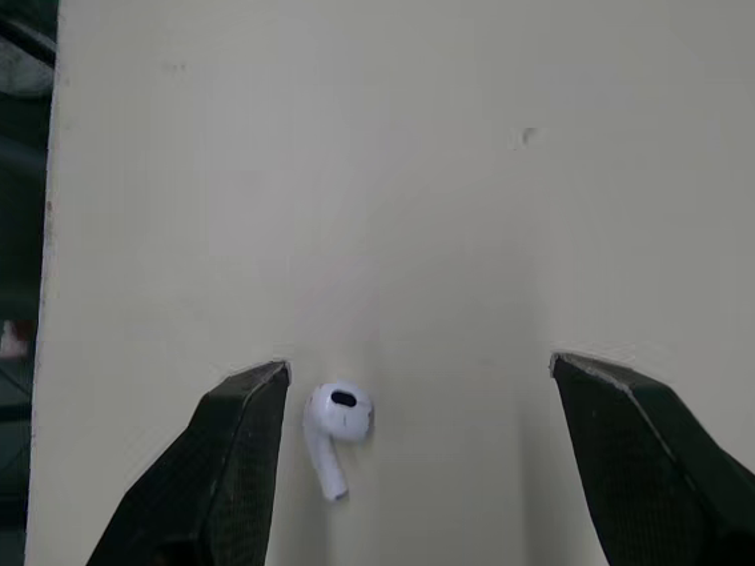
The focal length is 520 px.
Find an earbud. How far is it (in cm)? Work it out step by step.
Pixel: (336, 424)
Edge pixels: (338, 382), (338, 500)
Size in pixels = 500 - 382 = 118 px
Physical size ~ 3.0 cm
Distance = focal length * physical size / size in pixels = 520 * 3.0 / 118 = 13.2 cm
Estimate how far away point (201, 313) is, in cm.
13.8
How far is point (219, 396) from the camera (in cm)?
7.8
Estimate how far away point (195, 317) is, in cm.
13.8
